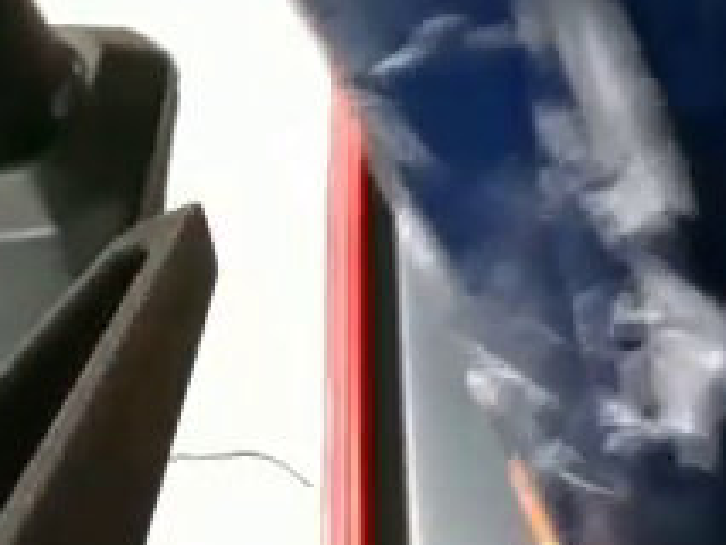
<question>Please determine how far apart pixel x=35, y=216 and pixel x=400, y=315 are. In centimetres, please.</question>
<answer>27.4</answer>
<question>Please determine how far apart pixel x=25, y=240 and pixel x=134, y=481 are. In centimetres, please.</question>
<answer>40.6</answer>
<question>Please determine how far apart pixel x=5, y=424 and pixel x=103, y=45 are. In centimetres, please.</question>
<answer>47.2</answer>
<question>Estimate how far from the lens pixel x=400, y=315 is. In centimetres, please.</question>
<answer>26.9</answer>
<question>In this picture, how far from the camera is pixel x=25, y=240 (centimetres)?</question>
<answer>49.4</answer>
